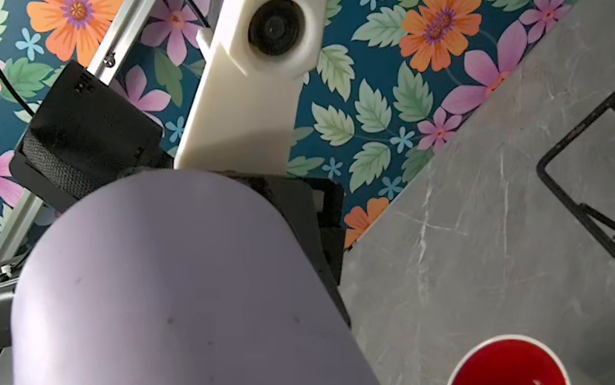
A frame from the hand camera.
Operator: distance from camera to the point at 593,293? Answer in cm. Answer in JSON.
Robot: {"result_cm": 39.6}
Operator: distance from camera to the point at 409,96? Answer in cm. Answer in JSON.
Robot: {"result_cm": 70.1}
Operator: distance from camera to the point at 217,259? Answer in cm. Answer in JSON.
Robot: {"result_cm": 9.9}
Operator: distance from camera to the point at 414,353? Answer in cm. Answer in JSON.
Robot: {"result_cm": 49.7}
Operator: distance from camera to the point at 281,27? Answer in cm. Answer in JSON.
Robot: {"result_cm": 19.5}
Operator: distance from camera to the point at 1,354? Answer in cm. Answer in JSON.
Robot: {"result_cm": 39.8}
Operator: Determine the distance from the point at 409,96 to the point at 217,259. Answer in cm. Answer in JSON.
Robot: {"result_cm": 63.4}
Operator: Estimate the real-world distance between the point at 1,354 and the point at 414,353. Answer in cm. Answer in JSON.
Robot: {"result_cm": 38.4}
